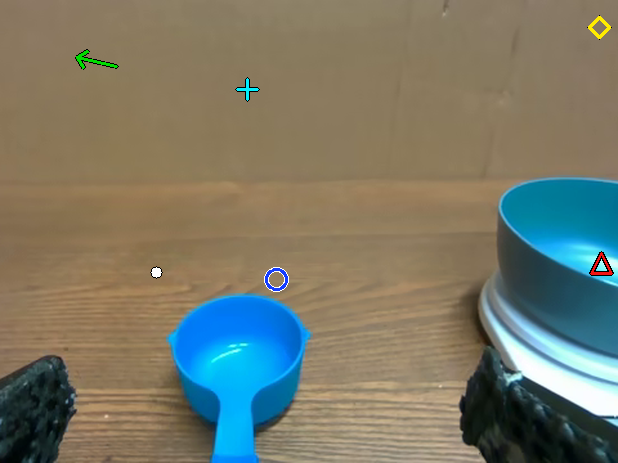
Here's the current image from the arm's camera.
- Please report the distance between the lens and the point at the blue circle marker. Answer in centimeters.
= 40.5
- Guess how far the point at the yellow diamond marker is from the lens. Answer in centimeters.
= 55.5
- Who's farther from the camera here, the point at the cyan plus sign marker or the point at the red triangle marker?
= point at the cyan plus sign marker
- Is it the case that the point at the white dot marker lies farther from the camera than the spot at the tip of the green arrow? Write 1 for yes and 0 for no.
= 0
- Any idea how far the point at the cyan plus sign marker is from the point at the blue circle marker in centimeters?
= 28.4
